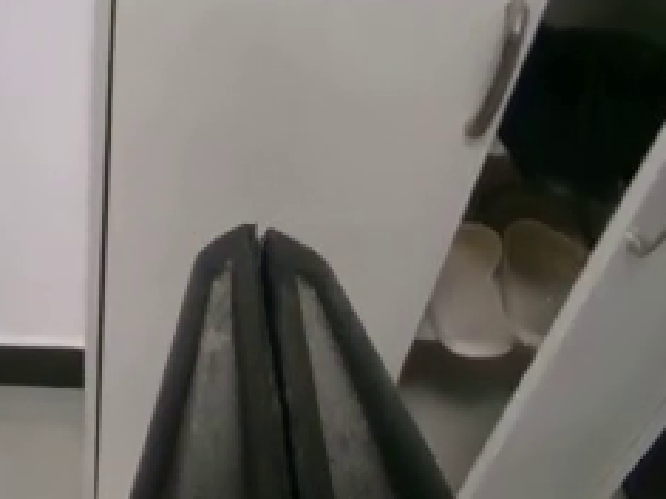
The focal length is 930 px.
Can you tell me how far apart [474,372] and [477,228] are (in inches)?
11.68

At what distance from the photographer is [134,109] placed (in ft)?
1.966

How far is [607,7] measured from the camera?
0.985m

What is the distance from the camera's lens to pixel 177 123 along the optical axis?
2.021ft

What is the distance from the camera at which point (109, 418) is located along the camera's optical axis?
2.710 ft

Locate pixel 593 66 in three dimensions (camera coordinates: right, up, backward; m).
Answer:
(0.218, 0.156, -0.853)

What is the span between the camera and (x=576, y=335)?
26.87 inches

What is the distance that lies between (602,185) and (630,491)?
0.699m

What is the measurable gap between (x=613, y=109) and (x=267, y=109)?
1.120 ft

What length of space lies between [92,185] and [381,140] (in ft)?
0.667

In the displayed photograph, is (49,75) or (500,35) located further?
(49,75)

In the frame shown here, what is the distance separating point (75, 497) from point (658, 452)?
2.458 ft

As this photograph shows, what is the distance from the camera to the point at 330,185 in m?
0.684

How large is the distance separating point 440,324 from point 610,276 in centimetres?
29.7

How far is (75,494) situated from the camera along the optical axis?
44.76 inches

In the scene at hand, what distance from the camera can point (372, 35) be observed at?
1.979 ft

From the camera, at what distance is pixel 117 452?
2.844ft

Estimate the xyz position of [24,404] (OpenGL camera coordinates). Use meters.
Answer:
(-0.422, -0.210, -1.210)

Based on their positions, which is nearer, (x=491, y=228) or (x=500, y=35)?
(x=500, y=35)

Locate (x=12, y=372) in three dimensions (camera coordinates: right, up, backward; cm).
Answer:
(-44.0, -16.8, -121.6)
